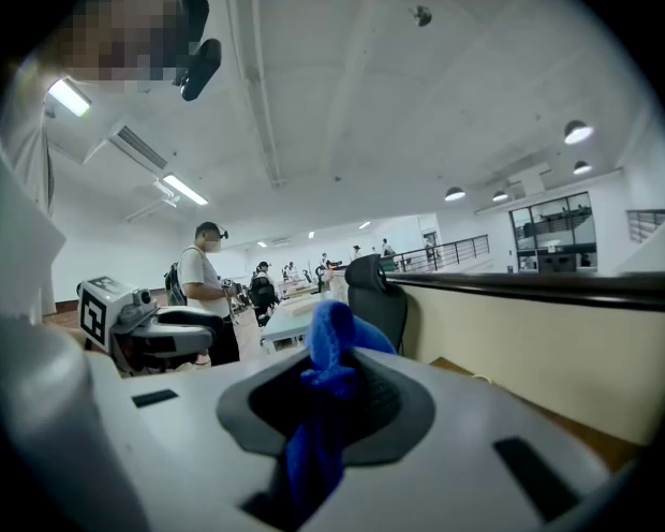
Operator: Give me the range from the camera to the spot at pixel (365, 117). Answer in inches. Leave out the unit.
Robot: 83.9
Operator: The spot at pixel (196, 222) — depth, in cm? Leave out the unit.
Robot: 329.1
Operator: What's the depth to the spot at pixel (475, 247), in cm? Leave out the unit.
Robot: 474.3
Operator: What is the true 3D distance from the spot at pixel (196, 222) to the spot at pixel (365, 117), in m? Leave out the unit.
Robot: 4.367
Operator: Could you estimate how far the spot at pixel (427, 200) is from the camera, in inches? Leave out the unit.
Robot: 158.6
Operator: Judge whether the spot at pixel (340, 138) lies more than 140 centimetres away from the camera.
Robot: Yep
